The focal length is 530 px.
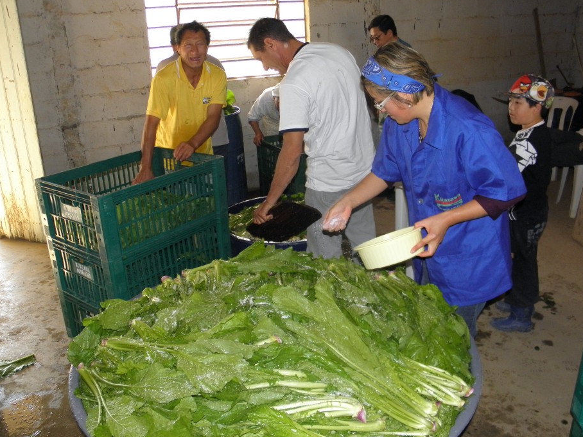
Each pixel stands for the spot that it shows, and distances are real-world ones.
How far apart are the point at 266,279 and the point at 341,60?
5.73 ft

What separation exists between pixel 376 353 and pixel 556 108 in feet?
20.2

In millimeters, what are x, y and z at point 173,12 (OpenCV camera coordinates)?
(-1360, -2366, 5992)

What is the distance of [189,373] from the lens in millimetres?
1544

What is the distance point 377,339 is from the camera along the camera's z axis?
1.77 m

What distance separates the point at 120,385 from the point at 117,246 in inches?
52.5

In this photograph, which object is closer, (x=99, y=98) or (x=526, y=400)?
(x=526, y=400)

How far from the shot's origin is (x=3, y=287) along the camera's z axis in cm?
478

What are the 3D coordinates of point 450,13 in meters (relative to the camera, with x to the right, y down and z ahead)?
(2.26, -2.92, 7.47)

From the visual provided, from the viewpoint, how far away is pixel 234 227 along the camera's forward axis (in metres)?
4.20

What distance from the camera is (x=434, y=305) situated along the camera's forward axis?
2.01 meters

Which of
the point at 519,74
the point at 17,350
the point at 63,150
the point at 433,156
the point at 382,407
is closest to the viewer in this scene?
the point at 382,407

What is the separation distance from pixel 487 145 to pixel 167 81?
2.77 m

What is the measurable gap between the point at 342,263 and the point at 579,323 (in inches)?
104

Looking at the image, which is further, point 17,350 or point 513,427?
point 17,350

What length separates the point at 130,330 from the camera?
1915 mm

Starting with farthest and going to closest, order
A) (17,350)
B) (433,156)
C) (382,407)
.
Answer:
(17,350)
(433,156)
(382,407)

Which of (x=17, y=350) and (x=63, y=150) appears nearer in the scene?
(x=17, y=350)

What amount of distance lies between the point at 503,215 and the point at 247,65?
194 inches

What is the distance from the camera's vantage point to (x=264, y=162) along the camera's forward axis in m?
5.08

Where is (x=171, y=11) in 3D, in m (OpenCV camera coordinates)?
(-1.38, -2.37, 5.98)

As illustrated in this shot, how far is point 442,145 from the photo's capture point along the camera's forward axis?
7.12ft

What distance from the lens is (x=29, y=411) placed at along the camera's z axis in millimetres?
3242
